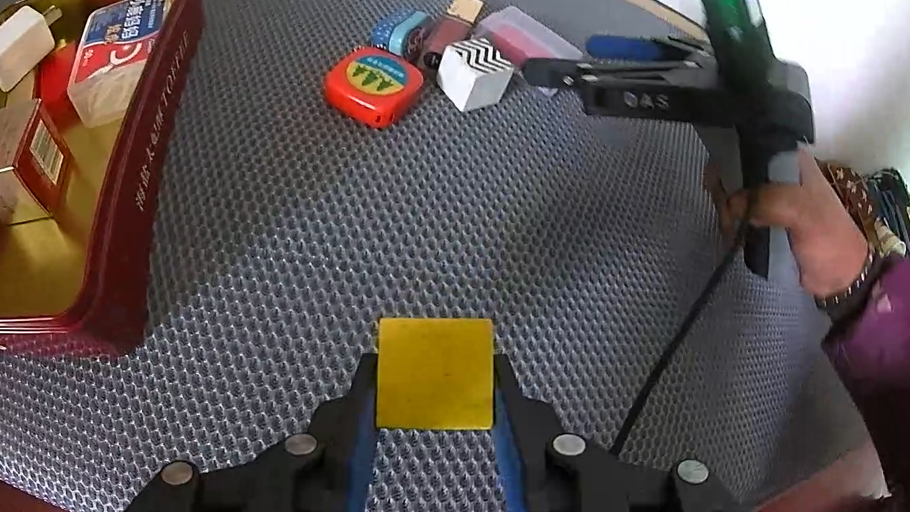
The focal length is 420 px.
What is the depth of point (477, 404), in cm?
9.7
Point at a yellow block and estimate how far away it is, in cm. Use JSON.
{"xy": [435, 366], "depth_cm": 10.1}
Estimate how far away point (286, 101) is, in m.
0.215
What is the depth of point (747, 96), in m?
0.137
